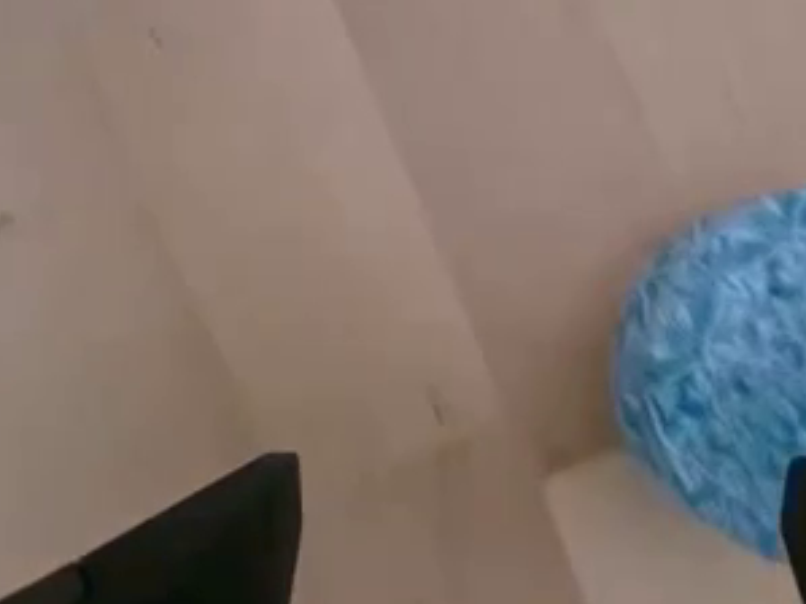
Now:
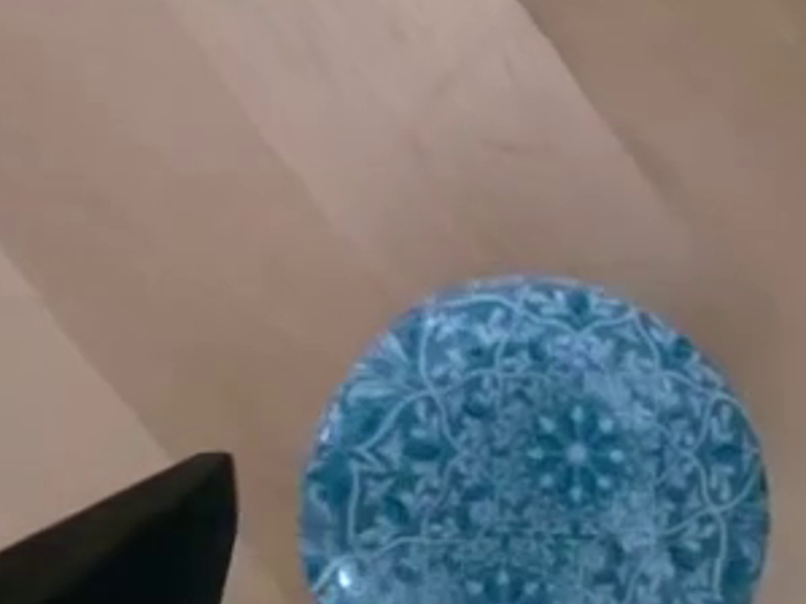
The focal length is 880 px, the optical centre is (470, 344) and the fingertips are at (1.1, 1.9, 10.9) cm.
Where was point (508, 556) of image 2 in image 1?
out of view
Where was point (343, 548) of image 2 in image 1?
[696, 356]
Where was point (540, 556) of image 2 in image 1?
out of view
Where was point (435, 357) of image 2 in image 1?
out of view
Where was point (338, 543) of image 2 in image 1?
[693, 350]
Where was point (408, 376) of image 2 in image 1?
[782, 231]
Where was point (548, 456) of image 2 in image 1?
out of view
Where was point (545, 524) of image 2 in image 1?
out of view
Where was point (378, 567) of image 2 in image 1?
[721, 378]
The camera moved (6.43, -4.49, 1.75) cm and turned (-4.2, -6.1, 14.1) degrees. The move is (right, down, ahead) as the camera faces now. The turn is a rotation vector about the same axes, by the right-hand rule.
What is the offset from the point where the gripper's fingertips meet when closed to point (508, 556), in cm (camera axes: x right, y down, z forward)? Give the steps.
In image 1: out of view, so can't triangulate
Depth: about 11.3 cm
Right of the camera = (x - centre x) * depth / focal length = (508 - 470) * 11.3 / 880 = 0.5 cm
Down from the camera = (y - centre y) * depth / focal length = (556 - 344) * 11.3 / 880 = 2.7 cm
From the fingertips = (right, down, depth) - fingertips = (0.5, 2.7, 11.3) - (1.1, 1.9, 10.9) = (-0.6, 0.8, 0.4) cm
Is that point where the fingertips would close? yes
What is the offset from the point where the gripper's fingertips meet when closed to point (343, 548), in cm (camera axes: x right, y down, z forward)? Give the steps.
In image 1: (696, 356)
Lens distortion: small
With the camera's turn undone = (696, 356) rotated by (4.2, 6.1, -14.1) degrees = (787, 222)
Shift in x = 787 - 343 = 444 px
Pixels from centre = 787 - 470 = 317 px
Depth = (focal length * move right - pixels from centre * move ahead) / shift = (880 * 6.43 - 317 * 1.75) / 444 = (5658.4 - 554.75) / 444 = 5103.65 / 444 = 11.5 cm
Right of the camera = (x - centre x) * depth / focal length = (343 - 470) * 11.5 / 880 = -1.7 cm
Down from the camera = (y - centre y) * depth / focal length = (548 - 344) * 11.5 / 880 = 2.7 cm
From the fingertips = (right, down, depth) - fingertips = (-1.7, 2.7, 11.5) - (1.1, 1.9, 10.9) = (-2.8, 0.8, 0.6) cm
Is that point where the fingertips would close? maybe
